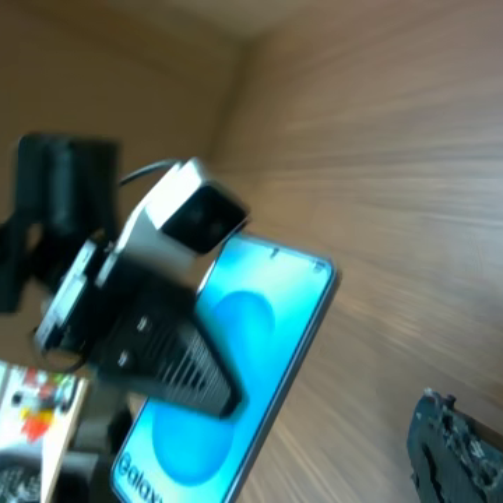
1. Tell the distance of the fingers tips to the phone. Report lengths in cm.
approx. 12.1 centimeters
